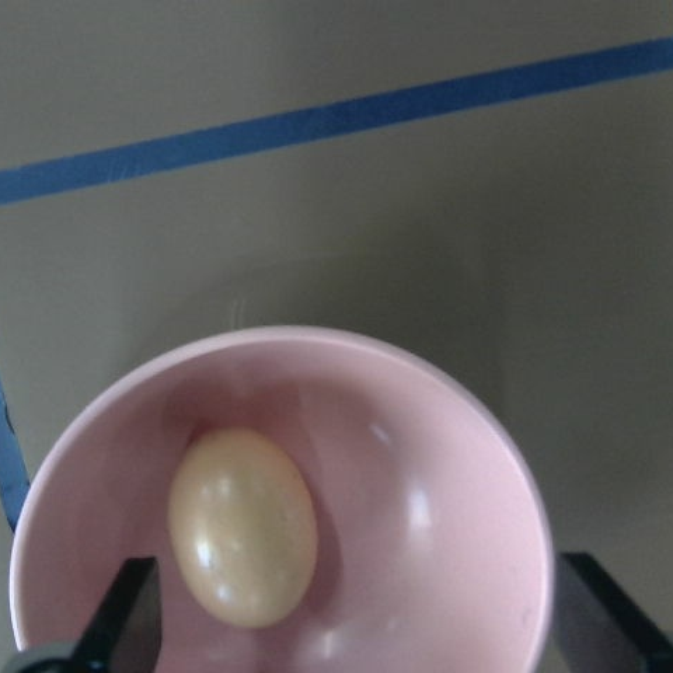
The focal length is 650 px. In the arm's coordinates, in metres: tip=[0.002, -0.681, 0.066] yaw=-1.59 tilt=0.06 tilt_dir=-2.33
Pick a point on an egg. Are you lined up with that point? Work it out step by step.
Egg: pixel (240, 511)
Spot straight below the gripper: (333, 491)
Offset right in the picture ≈ -0.028 m
Offset up in the picture ≈ 0.004 m
Picture right, in the arm's axes = (cos(yaw), sin(yaw)) = (cos(-1.59), sin(-1.59)) = (-0.019, -1.000)
Picture up, in the arm's axes = (-sin(yaw), cos(yaw)) = (1.000, -0.019)
Move = offset right × picture right + offset up × picture up = -0.028 × (-0.019, -1.000) + 0.004 × (1.000, -0.019) = (0.005, 0.028) m
Goal = tip + move = (0.002, -0.681) + (0.005, 0.028) = (0.007, -0.653) m
Length of the move = √(0.005² + 0.028²) = 0.028 m
Lined up (within 0.02 m)? 0.028 ≥ 0.02, so no
